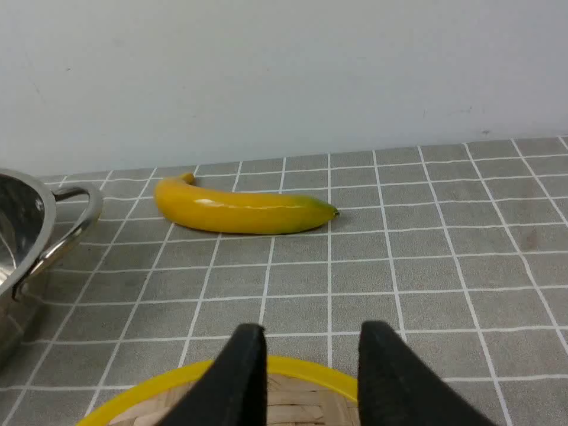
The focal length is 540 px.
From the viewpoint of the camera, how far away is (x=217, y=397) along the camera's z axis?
0.08 m

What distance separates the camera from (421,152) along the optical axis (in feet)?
1.86

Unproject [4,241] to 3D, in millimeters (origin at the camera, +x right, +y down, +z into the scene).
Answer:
(-225, 23, 437)

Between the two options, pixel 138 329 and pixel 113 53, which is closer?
pixel 138 329

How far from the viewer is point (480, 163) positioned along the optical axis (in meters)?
0.53

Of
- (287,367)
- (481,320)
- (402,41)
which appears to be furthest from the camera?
(402,41)

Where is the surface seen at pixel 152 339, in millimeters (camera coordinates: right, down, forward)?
(-85, 82, 348)

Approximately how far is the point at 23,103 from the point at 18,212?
0.19 metres

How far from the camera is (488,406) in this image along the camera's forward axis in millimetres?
287

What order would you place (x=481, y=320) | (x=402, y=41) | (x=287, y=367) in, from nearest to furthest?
(x=287, y=367) < (x=481, y=320) < (x=402, y=41)

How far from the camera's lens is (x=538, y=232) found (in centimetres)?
42.5

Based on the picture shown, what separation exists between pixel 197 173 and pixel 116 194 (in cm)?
8.3

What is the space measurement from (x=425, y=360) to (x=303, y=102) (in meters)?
0.31

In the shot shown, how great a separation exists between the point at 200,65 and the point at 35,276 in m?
0.29

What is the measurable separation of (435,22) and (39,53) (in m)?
0.38

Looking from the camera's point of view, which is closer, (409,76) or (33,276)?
(33,276)

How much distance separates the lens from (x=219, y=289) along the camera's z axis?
1.275 ft

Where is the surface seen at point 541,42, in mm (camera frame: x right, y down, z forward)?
(243, -161, 509)

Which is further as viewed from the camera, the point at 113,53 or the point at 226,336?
the point at 113,53

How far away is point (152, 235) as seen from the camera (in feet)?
1.50

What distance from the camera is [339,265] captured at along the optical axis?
0.40m

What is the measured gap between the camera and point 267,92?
54.5cm

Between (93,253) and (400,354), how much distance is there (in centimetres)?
38.4
